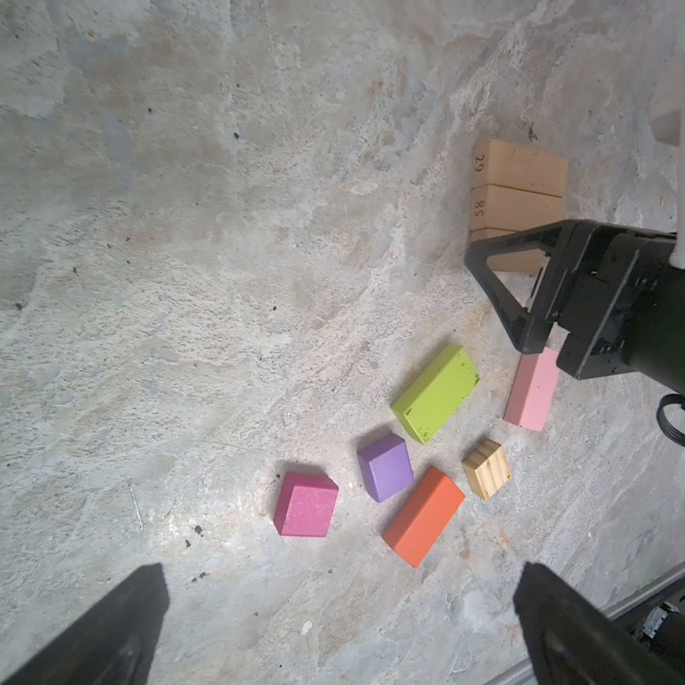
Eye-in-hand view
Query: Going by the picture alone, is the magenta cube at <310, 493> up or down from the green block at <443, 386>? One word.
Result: down
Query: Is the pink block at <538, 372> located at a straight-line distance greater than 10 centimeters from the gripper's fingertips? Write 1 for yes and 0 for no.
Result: 1
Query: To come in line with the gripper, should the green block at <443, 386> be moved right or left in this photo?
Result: left
